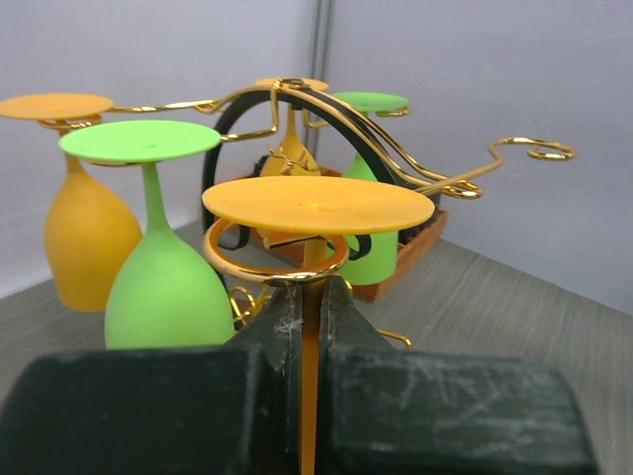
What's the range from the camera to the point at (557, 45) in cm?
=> About 55.4 cm
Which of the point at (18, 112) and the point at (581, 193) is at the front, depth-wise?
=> The point at (18, 112)
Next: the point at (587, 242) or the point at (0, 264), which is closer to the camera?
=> The point at (0, 264)
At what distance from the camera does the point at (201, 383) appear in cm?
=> About 3.2 cm
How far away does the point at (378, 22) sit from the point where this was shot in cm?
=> About 69.3 cm
